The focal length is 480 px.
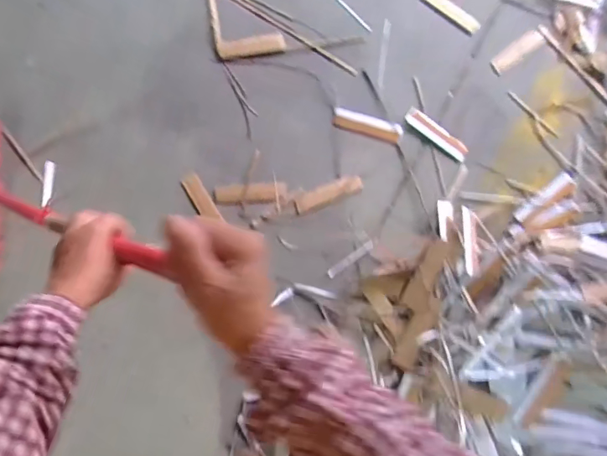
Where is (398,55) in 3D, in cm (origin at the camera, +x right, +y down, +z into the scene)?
(24.5, -44.3, 122.9)

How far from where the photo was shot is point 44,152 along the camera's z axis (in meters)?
1.175

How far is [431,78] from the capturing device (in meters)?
1.225

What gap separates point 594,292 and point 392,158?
0.542 m

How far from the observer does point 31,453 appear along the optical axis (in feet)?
1.026

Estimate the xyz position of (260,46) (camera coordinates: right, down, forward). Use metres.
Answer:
(-0.112, -0.472, 1.242)

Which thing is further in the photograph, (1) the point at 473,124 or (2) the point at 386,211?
(1) the point at 473,124

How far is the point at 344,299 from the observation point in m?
1.138

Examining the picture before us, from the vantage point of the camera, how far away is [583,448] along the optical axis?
100.4 centimetres

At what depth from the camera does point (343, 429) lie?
303 millimetres

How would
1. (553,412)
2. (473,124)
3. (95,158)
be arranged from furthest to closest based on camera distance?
(473,124)
(95,158)
(553,412)

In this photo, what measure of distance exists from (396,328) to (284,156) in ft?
1.624

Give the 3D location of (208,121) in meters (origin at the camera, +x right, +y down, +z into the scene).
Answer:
(-0.236, -0.264, 1.187)

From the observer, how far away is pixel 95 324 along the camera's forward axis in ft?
3.583

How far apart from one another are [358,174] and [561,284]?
0.516 meters

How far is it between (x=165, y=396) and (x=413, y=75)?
0.995 m

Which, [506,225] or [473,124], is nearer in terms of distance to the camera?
[506,225]

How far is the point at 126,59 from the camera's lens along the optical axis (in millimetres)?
1192

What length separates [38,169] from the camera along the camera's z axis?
1.172 metres

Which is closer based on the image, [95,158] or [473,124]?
[95,158]

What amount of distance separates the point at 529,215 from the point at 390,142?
0.394 metres

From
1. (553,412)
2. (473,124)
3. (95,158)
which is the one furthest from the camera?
(473,124)

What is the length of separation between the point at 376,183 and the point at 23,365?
3.130ft
